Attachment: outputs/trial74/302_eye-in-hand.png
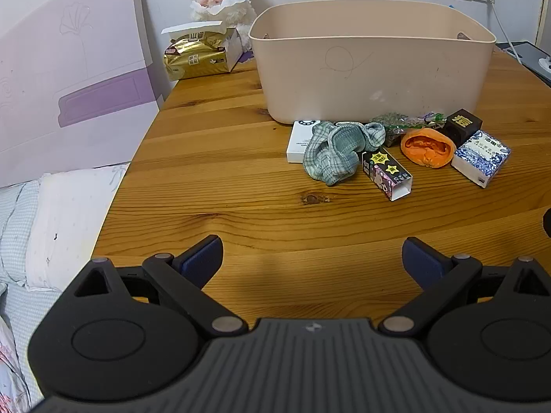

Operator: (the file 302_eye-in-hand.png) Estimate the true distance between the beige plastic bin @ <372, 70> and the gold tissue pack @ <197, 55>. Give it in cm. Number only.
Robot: 36.1
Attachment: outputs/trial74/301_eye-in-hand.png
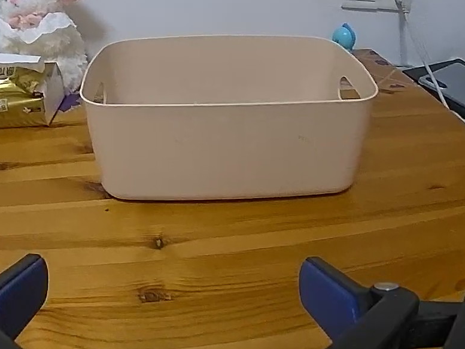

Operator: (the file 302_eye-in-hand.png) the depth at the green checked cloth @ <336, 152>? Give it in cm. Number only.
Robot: 26.2
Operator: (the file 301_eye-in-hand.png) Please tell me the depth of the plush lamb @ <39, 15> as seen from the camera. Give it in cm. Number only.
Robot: 66.9
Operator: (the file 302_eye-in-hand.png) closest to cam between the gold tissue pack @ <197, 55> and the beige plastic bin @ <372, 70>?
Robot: beige plastic bin
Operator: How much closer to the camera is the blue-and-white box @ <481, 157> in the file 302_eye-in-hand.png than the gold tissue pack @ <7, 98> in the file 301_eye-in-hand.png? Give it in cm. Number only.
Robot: 34.0
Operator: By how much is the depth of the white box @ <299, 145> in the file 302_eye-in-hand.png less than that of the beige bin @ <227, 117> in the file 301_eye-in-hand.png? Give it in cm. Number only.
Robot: 7.1
